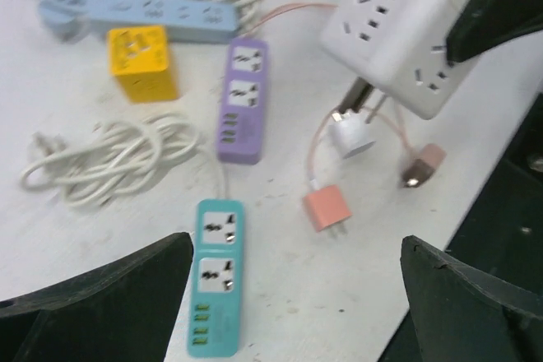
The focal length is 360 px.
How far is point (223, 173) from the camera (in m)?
0.415
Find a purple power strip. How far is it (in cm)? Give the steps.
Position in the image: (243, 111)
Endpoints: (222, 99), (264, 102)
Size in pixels = √((264 - 222)² + (102 - 99)²) = 42 px
Real size ≈ 5.0 cm
Distance = focal length · real size / size in pixels = 360 · 5.0 / 42 = 42.9 cm
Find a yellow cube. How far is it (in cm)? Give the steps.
Position in the image: (143, 71)
Endpoints: (110, 68), (172, 60)
Size in pixels = √((172 - 110)² + (68 - 60)²) = 63 px
Real size ≈ 6.4 cm
Distance = focal length · real size / size in pixels = 360 · 6.4 / 63 = 36.6 cm
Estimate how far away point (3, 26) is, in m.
0.429
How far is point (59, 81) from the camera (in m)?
0.422
